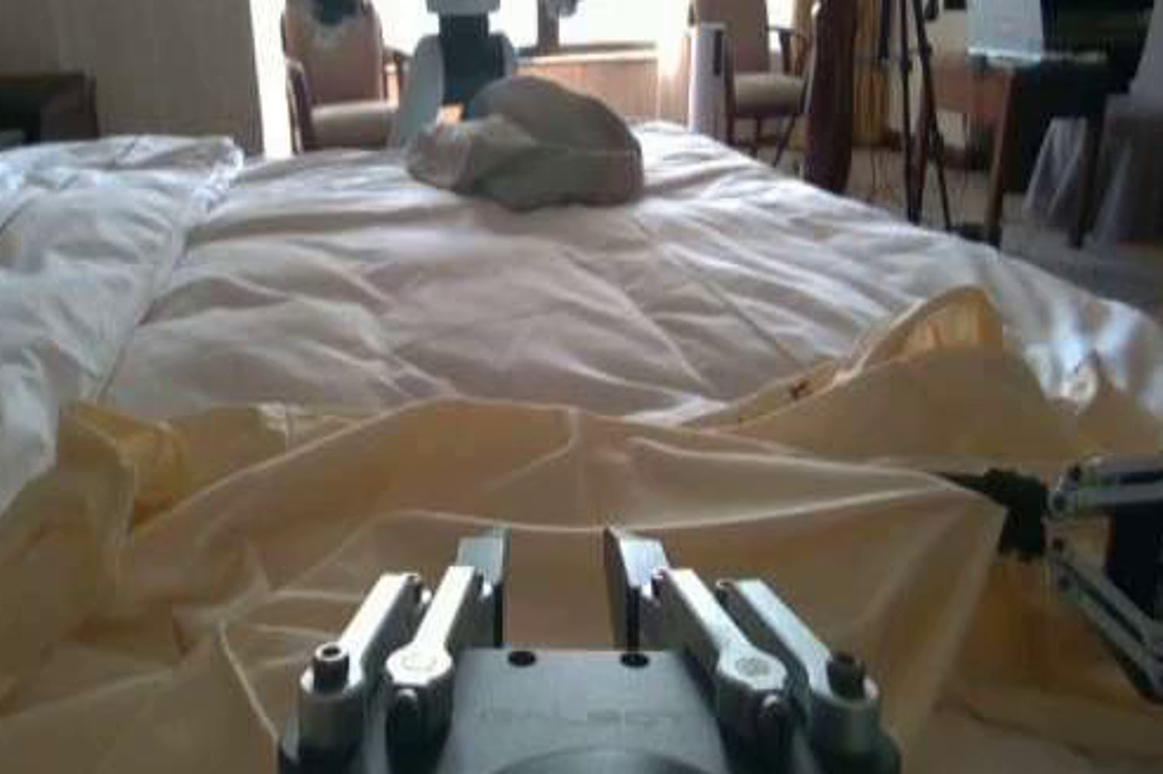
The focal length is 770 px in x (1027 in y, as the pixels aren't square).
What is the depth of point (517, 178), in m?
1.280
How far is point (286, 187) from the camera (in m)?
1.413
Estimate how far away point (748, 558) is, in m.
0.435
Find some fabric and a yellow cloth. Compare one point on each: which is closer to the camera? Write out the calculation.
Fabric: pixel (536, 142), depth: about 132.6 cm
Yellow cloth: pixel (90, 716), depth: about 38.5 cm
Depths: 38.5 < 132.6
Answer: yellow cloth
